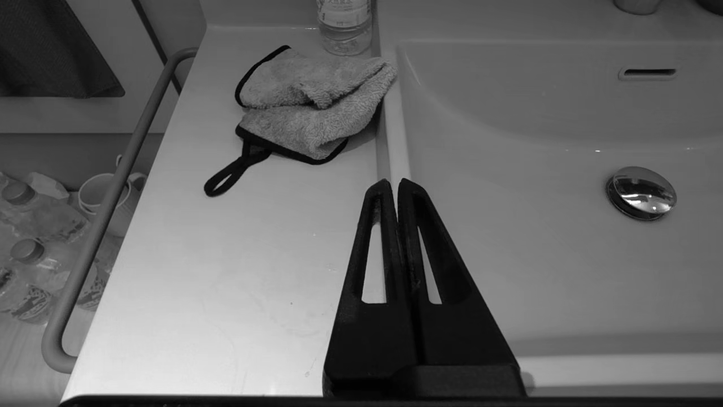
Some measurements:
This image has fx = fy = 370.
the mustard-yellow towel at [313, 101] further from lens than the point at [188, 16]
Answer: no
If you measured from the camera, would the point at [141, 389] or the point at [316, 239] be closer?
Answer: the point at [141, 389]
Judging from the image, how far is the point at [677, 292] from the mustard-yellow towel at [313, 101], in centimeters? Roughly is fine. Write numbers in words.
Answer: thirty-nine centimetres
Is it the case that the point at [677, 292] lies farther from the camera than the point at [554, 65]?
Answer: no
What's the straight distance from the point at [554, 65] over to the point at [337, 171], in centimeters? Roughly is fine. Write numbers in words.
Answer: twenty-nine centimetres
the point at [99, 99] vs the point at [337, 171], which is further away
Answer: the point at [99, 99]
